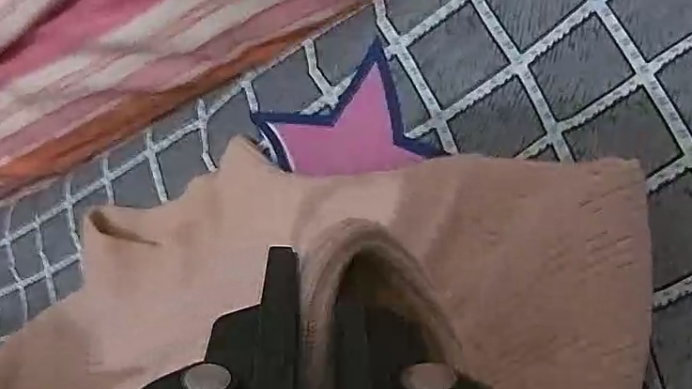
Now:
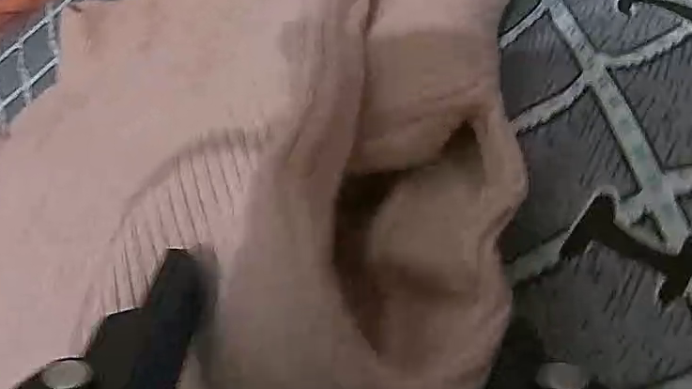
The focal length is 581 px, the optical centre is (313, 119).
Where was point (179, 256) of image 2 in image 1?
out of view
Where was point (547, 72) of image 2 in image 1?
out of view
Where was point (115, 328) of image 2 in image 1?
on the gripper
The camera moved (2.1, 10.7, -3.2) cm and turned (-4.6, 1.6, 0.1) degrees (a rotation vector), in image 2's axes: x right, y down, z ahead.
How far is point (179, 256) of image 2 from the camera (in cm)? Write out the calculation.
In image 1: out of view, so can't triangulate
Estimated depth ≈ 11.4 cm
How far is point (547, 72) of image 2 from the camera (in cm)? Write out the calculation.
In image 1: out of view, so can't triangulate
Estimated depth ≈ 14.1 cm
